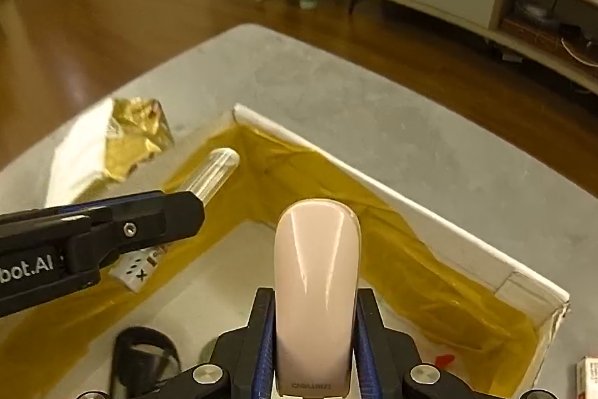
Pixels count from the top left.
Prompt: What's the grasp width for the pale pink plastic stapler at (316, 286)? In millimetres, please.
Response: To fit around the pale pink plastic stapler at (316, 286), the fingers should spread 21 mm.

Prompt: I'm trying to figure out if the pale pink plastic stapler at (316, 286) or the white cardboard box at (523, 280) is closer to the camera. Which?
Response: Checking the pale pink plastic stapler at (316, 286) against the white cardboard box at (523, 280), the one with less depth is the pale pink plastic stapler.

